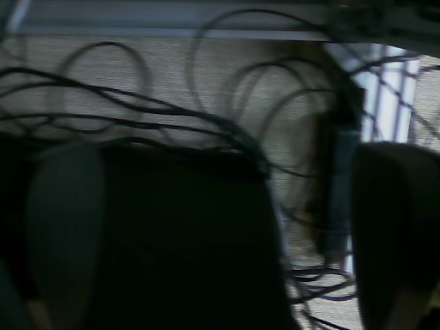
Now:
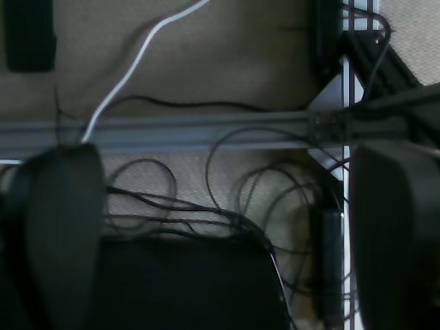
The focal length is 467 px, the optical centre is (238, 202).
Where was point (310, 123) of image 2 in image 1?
[332, 6]
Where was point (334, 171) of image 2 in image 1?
[356, 76]
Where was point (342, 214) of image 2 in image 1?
[361, 134]
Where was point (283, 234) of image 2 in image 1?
[283, 148]
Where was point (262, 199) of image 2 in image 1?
[260, 103]
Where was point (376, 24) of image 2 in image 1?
out of view
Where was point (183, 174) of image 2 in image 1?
[159, 65]
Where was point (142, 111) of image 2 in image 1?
out of view
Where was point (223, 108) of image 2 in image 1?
out of view
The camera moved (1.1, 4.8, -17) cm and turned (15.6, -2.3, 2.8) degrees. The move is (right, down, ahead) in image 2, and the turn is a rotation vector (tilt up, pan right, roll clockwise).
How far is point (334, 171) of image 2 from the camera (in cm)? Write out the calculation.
In image 1: (356, 76)
Lens distortion: small
Corrected for the turn = (356, 76) rotated by (-15.6, 2.3, -2.8) degrees = (368, 200)
Shift in x = 368 - 334 = 34 px
Pixels from centre = 368 - 238 = 130 px
Depth = (focal length * move right - pixels from centre * move ahead) / shift = (467 * 1.1 - 130 * (-17)) / 34 = (513.7 - (-2210)) / 34 = 2723.7 / 34 = 80.1 cm
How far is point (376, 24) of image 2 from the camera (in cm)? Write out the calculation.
In image 1: out of view, so can't triangulate
Depth: about 73.8 cm
